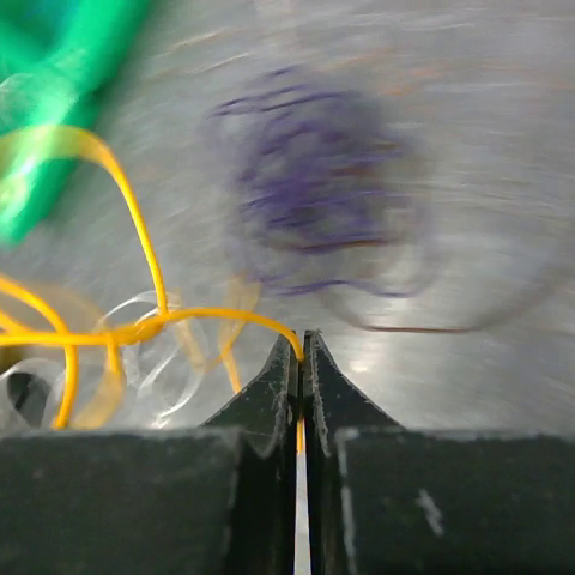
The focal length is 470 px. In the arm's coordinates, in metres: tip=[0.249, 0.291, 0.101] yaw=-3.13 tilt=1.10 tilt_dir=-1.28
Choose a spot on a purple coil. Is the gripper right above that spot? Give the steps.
Purple coil: pixel (304, 146)
Where the gripper would land: (390, 349)
Gap right in the image ≈ -0.044 m
Gap up in the image ≈ 0.114 m
Image right, in the arm's axes = (cos(yaw), sin(yaw)) = (cos(-3.13), sin(-3.13)) = (-1.000, -0.012)
Image up, in the arm's axes = (-sin(yaw), cos(yaw)) = (0.012, -1.000)
Move = gap right × image right + gap up × image up = -0.044 × (-1.000, -0.012) + 0.114 × (0.012, -1.000) = (0.045, -0.113) m
New position = tip + move = (0.249, 0.291) + (0.045, -0.113) = (0.294, 0.178) m
Distance to move = √(0.045² + (-0.113)²) = 0.122 m
Lined up (within 0.02 m)? 0.122 ≥ 0.02, so no
